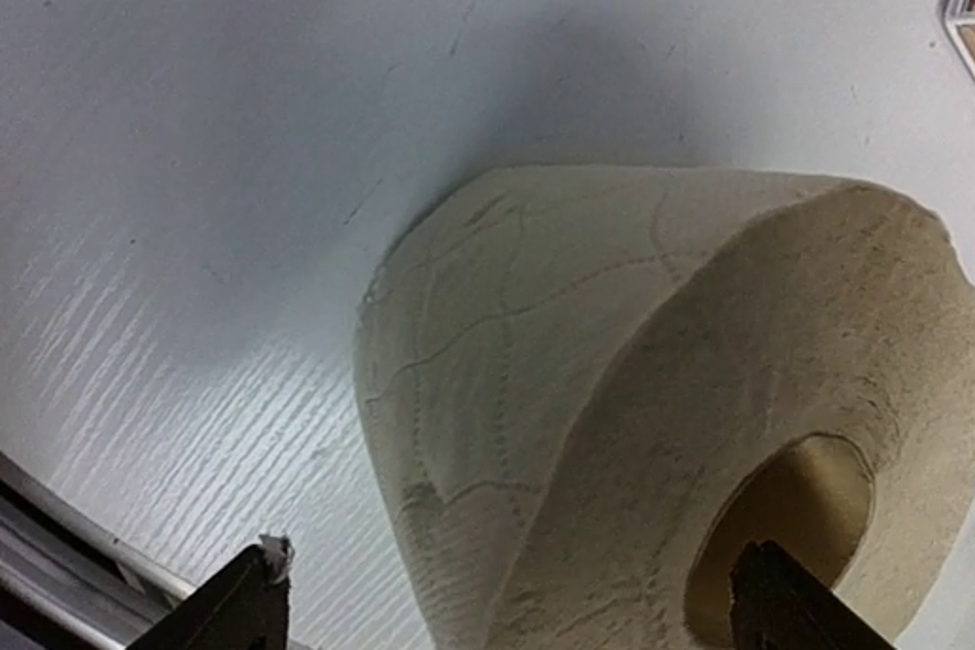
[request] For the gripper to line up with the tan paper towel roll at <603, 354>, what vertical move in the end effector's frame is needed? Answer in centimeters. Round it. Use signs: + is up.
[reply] 5
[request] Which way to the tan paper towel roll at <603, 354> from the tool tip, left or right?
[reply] right
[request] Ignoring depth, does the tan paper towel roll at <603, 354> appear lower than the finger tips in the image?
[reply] no
